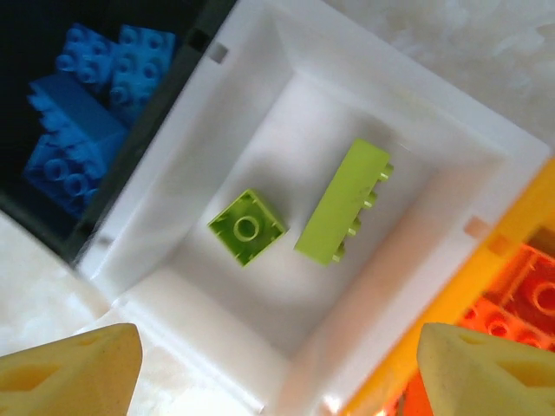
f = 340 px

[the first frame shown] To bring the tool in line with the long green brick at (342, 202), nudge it right.
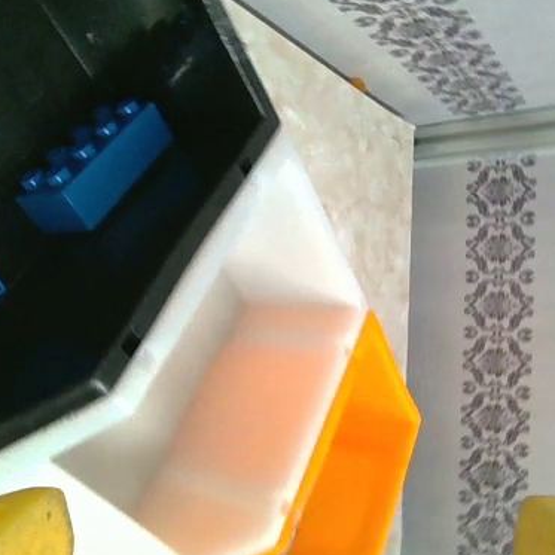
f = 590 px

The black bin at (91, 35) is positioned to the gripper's left.
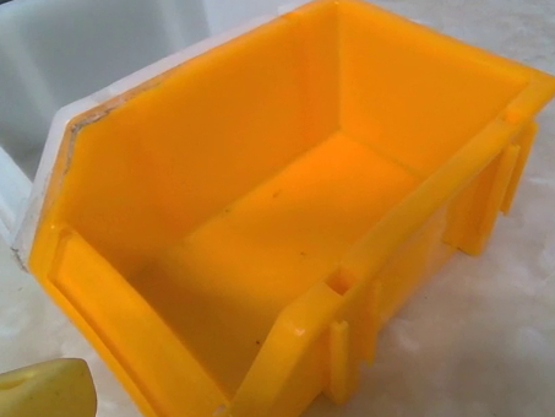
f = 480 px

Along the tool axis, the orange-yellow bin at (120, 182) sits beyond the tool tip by one hundred three millimetres.
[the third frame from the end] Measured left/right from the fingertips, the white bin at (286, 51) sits four millimetres right.
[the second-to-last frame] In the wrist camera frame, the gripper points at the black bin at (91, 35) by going up.
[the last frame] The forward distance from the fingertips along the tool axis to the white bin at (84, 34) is two hundred two millimetres.
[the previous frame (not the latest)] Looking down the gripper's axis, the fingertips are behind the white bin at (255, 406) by one hundred eighty-three millimetres.
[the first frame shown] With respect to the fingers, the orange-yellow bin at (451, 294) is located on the right.
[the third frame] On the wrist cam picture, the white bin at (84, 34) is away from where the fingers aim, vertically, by forty-one millimetres up.
